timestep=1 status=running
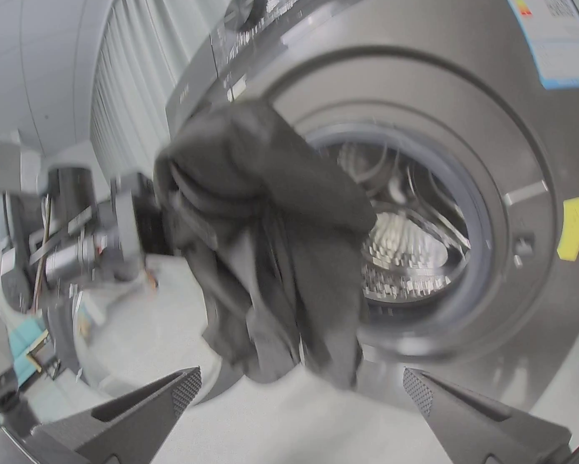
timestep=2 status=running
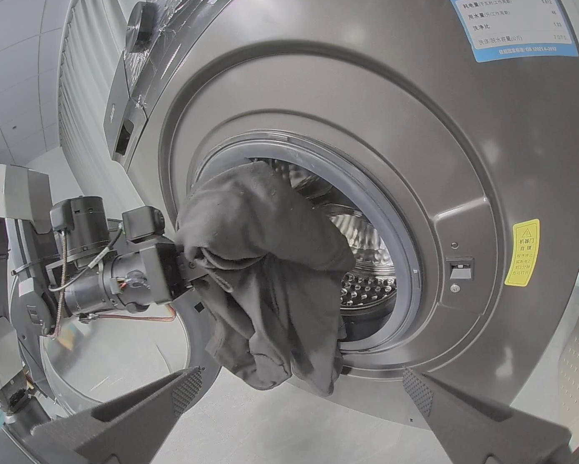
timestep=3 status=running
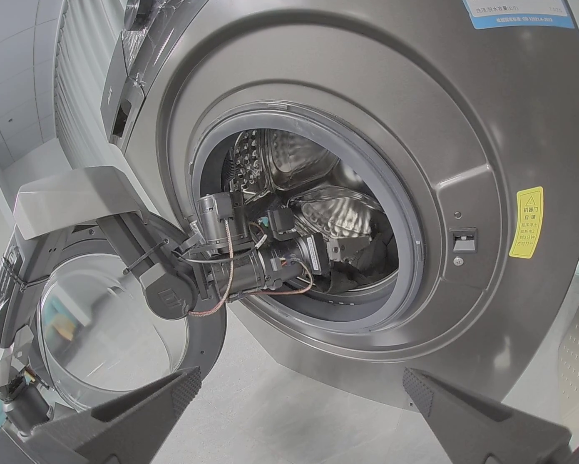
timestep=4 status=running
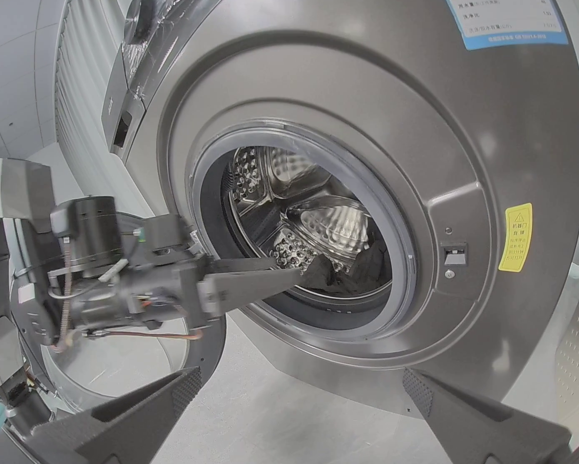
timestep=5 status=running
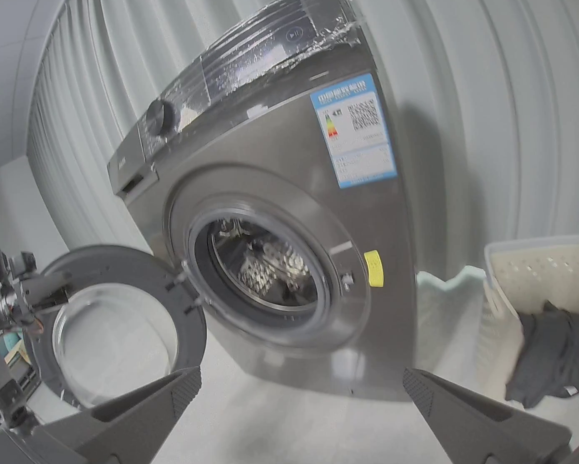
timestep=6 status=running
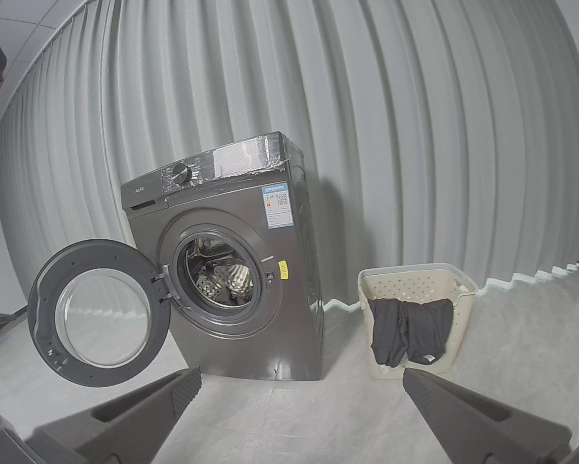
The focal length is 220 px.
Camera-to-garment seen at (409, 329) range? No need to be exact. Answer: Around 53 cm
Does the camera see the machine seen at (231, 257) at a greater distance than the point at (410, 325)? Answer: Yes
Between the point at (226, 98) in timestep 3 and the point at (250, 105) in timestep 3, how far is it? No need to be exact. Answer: Around 3 cm
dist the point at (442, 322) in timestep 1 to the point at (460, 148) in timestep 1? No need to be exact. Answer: Around 21 cm
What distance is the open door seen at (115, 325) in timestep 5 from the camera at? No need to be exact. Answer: Around 38 cm
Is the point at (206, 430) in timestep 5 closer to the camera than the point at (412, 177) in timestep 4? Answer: No
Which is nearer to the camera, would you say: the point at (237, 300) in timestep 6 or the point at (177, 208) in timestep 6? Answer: The point at (177, 208) in timestep 6
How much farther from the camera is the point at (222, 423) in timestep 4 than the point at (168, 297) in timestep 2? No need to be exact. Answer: 34 cm
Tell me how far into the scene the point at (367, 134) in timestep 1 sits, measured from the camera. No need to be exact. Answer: Around 20 cm
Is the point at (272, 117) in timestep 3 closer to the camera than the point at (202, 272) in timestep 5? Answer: Yes
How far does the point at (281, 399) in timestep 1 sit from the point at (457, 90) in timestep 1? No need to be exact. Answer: Around 79 cm
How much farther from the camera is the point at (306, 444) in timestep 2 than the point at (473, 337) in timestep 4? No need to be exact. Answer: 23 cm
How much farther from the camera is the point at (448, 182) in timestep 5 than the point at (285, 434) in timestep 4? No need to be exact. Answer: 18 cm
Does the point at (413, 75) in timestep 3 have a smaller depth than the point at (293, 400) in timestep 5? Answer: Yes
